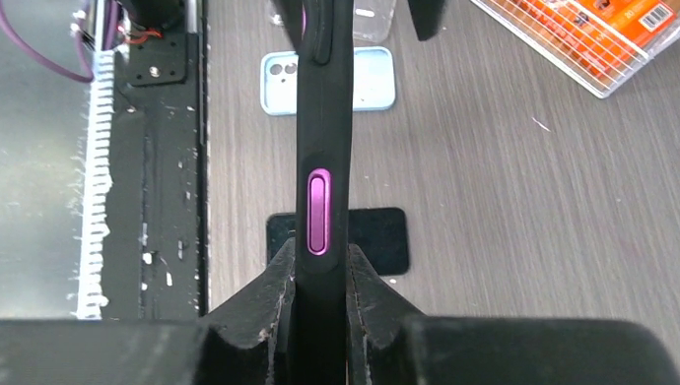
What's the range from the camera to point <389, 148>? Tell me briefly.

0.476 meters from the camera.

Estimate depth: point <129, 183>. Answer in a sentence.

I'd estimate 0.469 meters.

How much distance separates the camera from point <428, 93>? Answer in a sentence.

I'd say 0.494 meters.

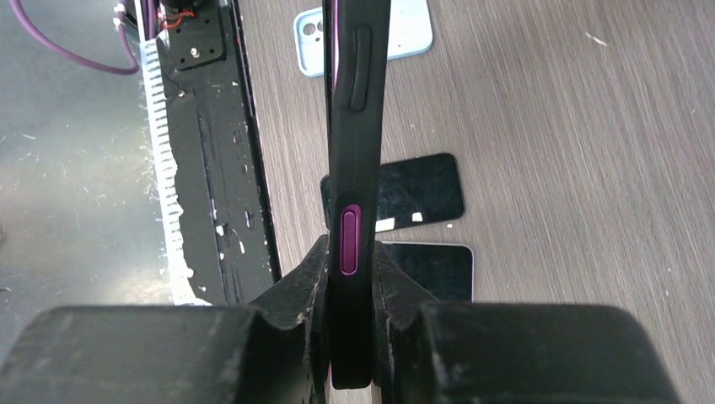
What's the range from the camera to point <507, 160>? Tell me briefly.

0.374 meters from the camera.

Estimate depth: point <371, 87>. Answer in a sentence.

I'd estimate 0.085 meters.

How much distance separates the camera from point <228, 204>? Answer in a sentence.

I'd say 0.426 meters.

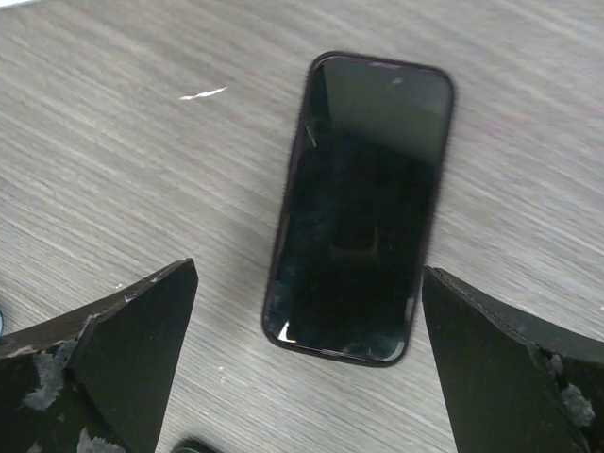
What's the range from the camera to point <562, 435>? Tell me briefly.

0.065 meters from the camera.

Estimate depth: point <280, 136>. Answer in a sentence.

I'd estimate 0.217 meters.

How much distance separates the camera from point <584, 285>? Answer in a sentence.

I'd say 0.202 meters.

